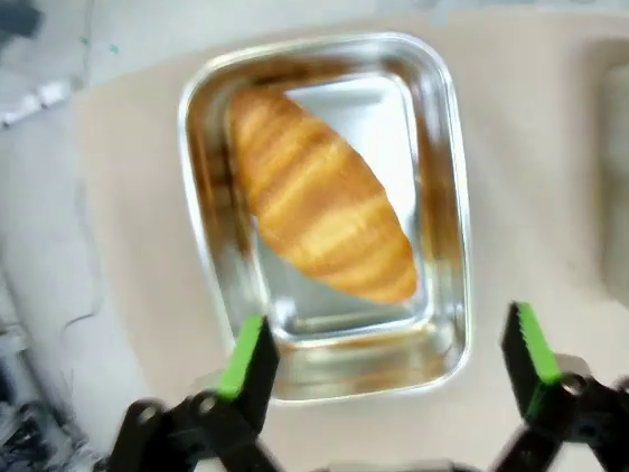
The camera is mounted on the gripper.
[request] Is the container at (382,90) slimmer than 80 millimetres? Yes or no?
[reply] No.
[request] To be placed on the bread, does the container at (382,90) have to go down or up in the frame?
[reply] Down.
